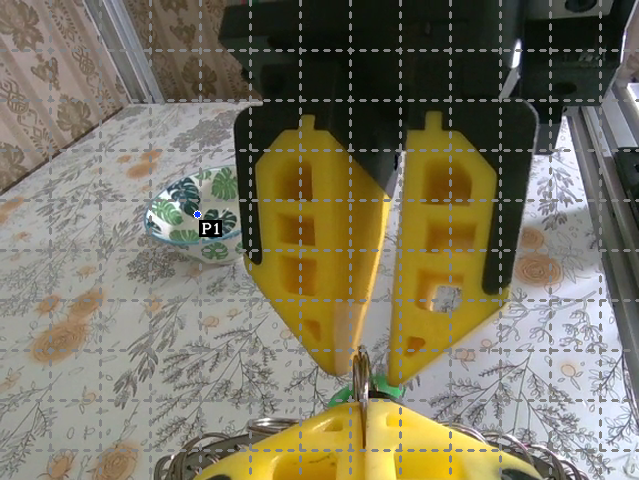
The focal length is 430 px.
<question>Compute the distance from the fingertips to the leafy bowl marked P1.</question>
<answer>380 mm.</answer>
